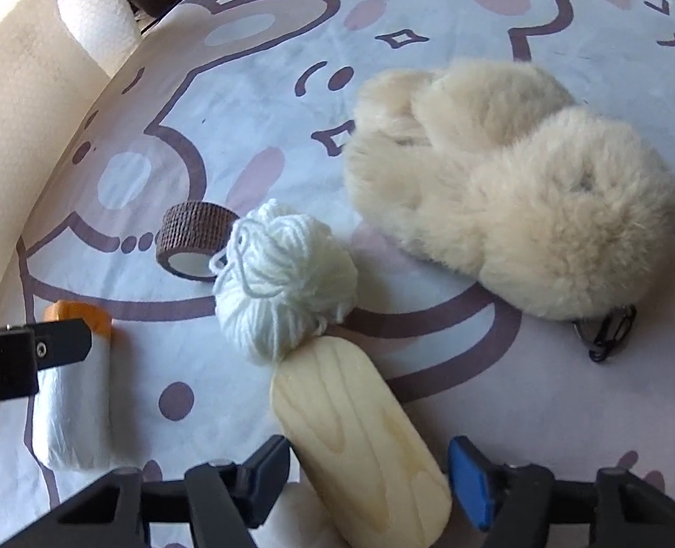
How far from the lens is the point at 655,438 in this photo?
0.12m

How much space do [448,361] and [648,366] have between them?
0.08 metres

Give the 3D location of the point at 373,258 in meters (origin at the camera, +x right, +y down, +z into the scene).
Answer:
(0.015, -0.007, 0.182)

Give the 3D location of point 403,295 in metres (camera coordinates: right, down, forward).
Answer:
(0.026, 0.008, 0.173)

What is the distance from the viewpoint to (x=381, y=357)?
6.44 inches

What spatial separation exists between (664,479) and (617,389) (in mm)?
41

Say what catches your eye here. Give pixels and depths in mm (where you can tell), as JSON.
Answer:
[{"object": "cloth-covered counter", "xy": [570, 400], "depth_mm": 141}, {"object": "fluffy beige plush toy", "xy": [516, 182]}, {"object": "pale wooden block", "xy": [363, 447]}, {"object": "dark clip", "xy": [608, 333]}]

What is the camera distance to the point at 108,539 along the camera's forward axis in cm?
5.4

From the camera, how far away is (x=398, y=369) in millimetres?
161

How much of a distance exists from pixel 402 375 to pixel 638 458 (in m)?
0.10

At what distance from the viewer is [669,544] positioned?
44 mm

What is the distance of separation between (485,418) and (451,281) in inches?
2.20

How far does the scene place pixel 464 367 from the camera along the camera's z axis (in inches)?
6.14

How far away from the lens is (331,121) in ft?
0.74

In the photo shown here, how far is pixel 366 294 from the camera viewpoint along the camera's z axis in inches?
6.92
